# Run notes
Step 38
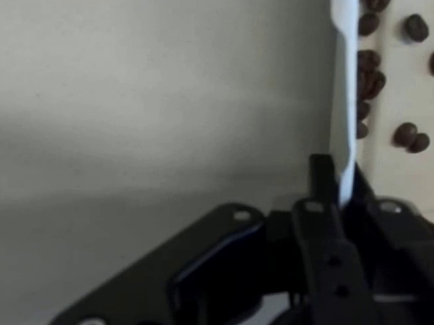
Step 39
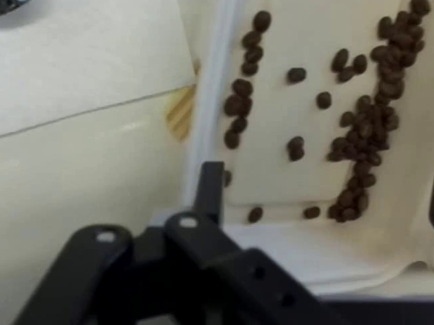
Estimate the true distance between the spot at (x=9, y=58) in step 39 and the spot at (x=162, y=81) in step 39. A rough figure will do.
0.07 metres

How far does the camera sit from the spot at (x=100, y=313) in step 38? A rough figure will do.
0.09 metres

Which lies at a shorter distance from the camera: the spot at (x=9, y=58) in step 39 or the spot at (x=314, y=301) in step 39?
the spot at (x=314, y=301) in step 39

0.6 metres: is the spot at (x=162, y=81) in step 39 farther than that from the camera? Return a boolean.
false

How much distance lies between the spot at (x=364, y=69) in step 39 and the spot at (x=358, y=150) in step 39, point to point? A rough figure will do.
0.05 metres

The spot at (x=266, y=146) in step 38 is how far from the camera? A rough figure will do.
0.20 metres

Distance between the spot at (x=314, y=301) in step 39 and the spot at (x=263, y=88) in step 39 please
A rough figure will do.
0.19 metres

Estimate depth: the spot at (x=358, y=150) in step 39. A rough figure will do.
0.30 metres

